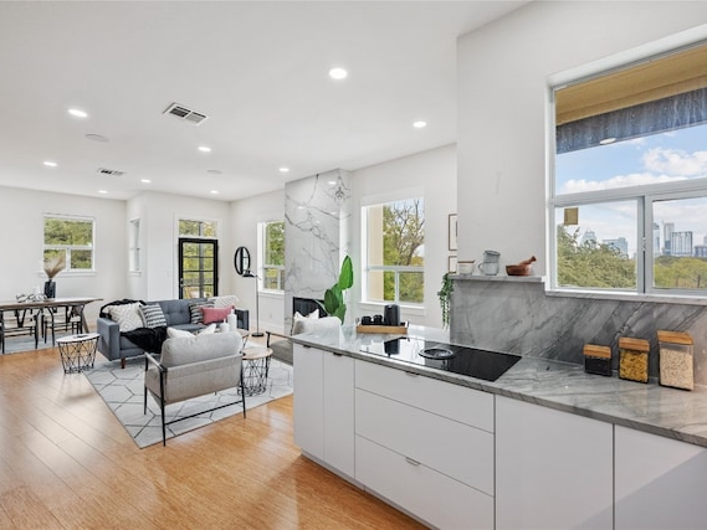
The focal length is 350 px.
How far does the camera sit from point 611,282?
5.97 feet

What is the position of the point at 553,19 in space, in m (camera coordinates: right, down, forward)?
(1.09, -1.34, 1.88)

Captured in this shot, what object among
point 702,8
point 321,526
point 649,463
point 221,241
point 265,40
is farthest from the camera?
point 221,241

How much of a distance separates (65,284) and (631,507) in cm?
954

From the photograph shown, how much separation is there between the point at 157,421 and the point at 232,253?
227 inches

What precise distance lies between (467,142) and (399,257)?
303 cm

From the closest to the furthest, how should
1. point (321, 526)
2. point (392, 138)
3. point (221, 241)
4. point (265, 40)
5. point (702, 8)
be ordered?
point (702, 8) < point (321, 526) < point (265, 40) < point (392, 138) < point (221, 241)

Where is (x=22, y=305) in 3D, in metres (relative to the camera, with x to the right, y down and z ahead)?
(-5.32, 0.66, 5.77)

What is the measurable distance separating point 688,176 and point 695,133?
0.21m

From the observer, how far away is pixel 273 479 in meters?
2.34

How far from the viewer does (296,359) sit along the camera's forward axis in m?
2.56

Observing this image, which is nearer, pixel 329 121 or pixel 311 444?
pixel 311 444

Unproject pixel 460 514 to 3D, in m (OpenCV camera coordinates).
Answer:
(0.51, 1.19, 1.66)

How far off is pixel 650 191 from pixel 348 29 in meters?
1.97

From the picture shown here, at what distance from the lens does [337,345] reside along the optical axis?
2.29 metres

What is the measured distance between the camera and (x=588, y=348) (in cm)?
166

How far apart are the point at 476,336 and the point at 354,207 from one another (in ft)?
12.6

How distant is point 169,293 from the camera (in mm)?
7582

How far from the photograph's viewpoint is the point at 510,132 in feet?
6.64

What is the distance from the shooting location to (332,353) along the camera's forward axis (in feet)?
7.48

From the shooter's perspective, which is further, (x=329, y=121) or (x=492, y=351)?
(x=329, y=121)

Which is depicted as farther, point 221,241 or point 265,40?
point 221,241

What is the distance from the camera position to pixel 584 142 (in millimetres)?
1916
